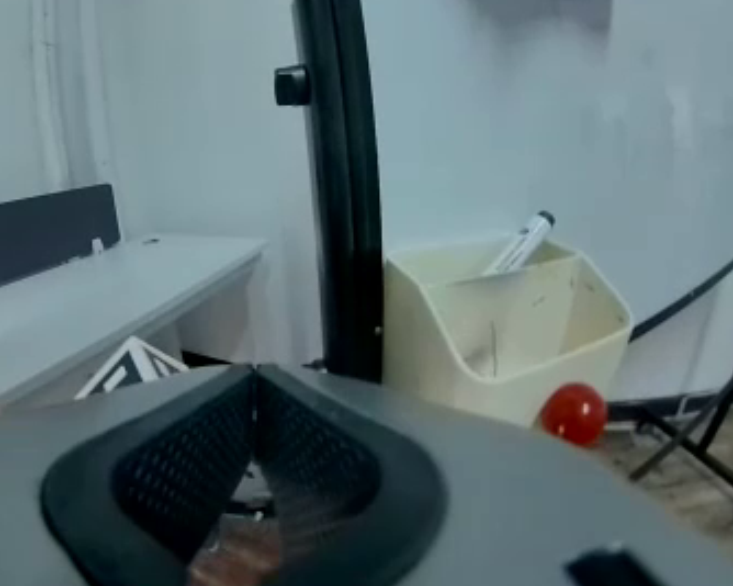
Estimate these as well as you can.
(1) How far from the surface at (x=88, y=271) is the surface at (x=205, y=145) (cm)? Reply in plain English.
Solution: ~60.5 centimetres
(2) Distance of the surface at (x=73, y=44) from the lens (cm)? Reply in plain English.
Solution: Around 64.4 centimetres.
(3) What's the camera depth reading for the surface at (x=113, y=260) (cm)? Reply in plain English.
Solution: Depth: 85.1 centimetres.
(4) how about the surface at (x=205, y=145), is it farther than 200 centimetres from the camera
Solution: no
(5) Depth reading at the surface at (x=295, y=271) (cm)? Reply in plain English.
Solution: About 118.2 centimetres.
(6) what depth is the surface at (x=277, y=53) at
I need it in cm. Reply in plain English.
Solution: The camera is 86.8 centimetres from the surface at (x=277, y=53).
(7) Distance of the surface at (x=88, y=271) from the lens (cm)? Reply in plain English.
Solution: Looks like 75.5 centimetres.
